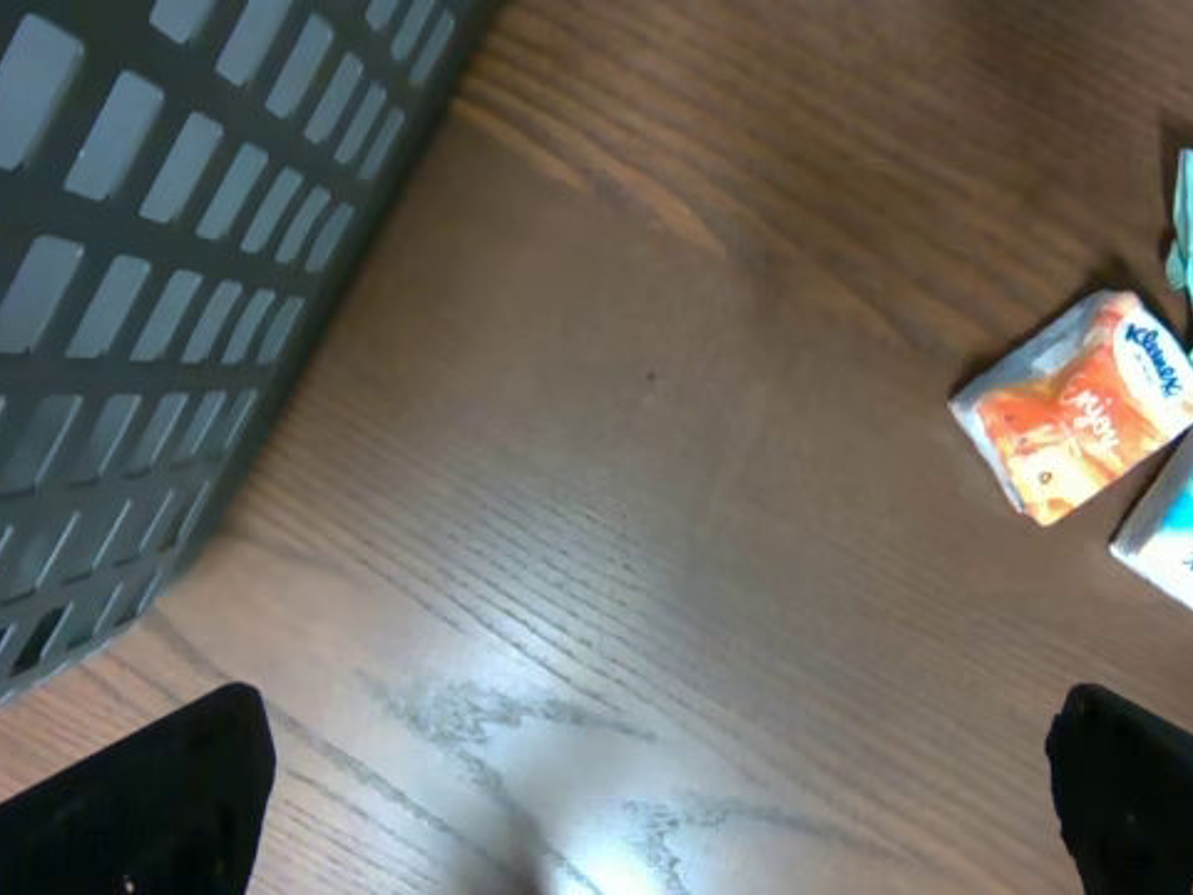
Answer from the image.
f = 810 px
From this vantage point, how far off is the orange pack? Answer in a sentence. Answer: From the look of it, the orange pack is 274 mm from the camera.
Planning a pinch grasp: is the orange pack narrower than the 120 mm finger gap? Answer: yep
